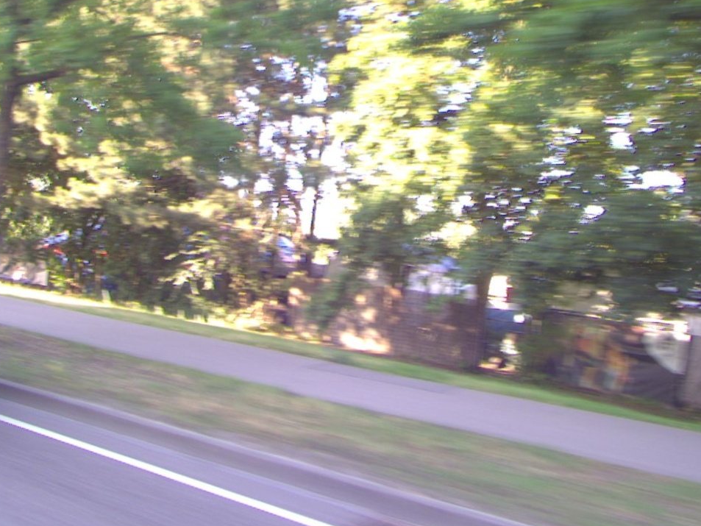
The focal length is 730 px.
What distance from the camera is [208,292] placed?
23.5 m

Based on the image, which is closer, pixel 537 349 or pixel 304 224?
pixel 537 349

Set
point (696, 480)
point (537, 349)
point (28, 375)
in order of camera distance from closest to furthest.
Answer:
1. point (696, 480)
2. point (28, 375)
3. point (537, 349)

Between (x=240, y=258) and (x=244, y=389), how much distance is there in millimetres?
14203

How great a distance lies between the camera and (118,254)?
2539cm

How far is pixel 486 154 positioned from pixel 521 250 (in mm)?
1783

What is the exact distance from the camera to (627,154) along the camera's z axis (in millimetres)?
11725

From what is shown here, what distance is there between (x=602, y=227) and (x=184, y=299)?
52.2 ft

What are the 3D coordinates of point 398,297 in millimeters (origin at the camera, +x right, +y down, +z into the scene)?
(1325, 928, 20181)

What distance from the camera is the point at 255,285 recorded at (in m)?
27.3

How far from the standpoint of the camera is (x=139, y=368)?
31.6 feet

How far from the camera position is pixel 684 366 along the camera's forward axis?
16.7 m

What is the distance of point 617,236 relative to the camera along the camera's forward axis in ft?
35.0

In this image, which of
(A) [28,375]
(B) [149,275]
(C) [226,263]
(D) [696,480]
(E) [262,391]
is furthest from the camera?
(B) [149,275]

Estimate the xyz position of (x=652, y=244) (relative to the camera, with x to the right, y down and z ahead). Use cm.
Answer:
(422, -24, 1028)

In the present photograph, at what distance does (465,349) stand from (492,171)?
658 centimetres

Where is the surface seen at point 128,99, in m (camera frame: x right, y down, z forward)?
(-2.95, -2.08, 9.64)

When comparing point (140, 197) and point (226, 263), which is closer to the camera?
point (140, 197)

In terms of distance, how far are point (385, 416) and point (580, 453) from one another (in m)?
2.13

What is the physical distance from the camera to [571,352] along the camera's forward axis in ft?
58.8

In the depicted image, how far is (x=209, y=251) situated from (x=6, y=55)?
14.5 meters

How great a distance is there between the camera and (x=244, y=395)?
835cm

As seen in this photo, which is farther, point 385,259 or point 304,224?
point 304,224
